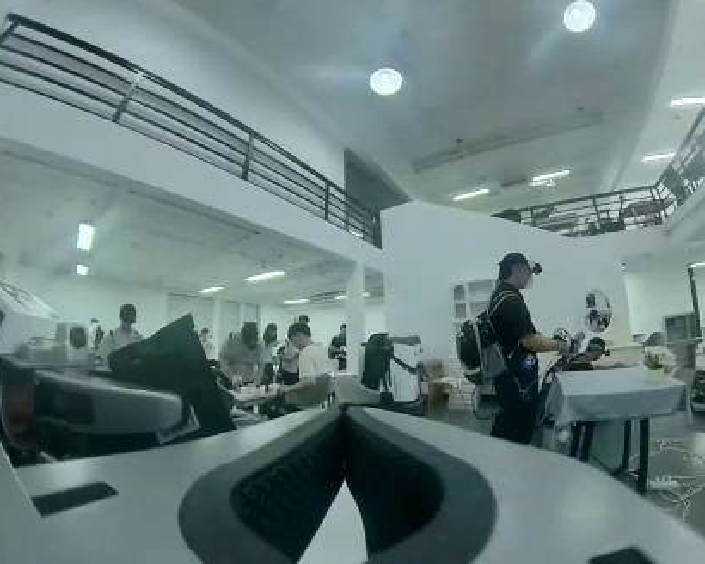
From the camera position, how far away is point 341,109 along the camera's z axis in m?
4.899

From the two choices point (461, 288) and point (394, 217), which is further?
point (394, 217)

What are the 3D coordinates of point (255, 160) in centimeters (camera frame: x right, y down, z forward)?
(-131.7, -165.6, 320.8)

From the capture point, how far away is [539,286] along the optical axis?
12.125 ft

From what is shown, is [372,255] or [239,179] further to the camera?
[372,255]

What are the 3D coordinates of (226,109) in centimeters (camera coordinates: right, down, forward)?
(-178.5, -246.8, 305.2)

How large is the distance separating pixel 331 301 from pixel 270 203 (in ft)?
14.112

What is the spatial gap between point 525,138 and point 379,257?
5302 mm

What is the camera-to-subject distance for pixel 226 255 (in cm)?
457.2

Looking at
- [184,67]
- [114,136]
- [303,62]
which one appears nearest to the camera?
[114,136]

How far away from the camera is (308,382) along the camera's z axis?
7.805 feet

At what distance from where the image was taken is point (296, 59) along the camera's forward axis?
3.719 metres

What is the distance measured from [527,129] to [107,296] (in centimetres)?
1114.9

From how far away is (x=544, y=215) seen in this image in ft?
17.662

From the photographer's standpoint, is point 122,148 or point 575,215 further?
point 575,215

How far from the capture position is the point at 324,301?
745.2 cm

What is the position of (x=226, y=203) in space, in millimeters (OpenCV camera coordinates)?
(-1552, -964, 2919)

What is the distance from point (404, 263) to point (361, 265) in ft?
2.841

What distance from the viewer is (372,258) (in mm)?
5142

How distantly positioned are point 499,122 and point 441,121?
61.47 inches

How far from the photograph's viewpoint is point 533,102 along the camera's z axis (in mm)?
4670

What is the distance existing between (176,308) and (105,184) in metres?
4.666

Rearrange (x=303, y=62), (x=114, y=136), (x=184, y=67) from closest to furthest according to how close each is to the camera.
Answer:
1. (x=114, y=136)
2. (x=184, y=67)
3. (x=303, y=62)
